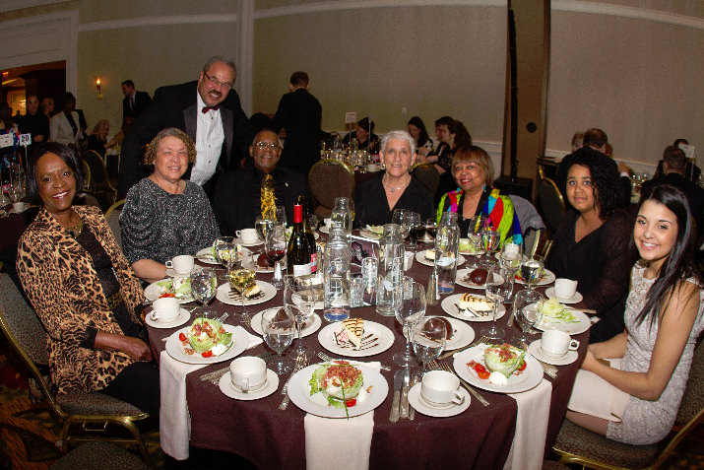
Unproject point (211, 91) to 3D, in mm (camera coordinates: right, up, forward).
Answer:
(-1075, 1097, 3744)

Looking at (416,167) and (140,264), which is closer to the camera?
(140,264)

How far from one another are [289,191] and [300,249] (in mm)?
1304

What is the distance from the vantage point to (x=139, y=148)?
366 cm

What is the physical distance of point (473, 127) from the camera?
821cm

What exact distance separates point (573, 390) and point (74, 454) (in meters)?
1.73

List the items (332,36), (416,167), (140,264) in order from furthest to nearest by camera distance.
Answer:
(332,36), (416,167), (140,264)

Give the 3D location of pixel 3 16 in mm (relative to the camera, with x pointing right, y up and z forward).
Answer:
(-7345, 4606, 10336)

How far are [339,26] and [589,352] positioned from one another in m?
8.39

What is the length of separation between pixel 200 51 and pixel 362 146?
4268 mm

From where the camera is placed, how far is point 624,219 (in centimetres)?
238

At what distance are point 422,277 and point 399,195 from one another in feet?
3.99

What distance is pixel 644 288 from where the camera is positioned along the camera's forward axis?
6.34ft

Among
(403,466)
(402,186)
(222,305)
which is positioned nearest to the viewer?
(403,466)

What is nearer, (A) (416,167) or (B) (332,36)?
(A) (416,167)

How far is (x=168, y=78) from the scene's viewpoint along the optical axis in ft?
32.8

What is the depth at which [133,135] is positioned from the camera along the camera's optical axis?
3674 mm

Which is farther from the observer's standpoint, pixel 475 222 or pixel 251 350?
pixel 475 222

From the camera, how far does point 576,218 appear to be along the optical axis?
2.69 meters

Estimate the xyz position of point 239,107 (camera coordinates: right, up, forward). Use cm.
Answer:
(-100, 113, 437)

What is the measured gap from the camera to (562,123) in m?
7.60

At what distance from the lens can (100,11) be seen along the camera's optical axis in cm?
1018

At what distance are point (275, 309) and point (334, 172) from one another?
3142 mm
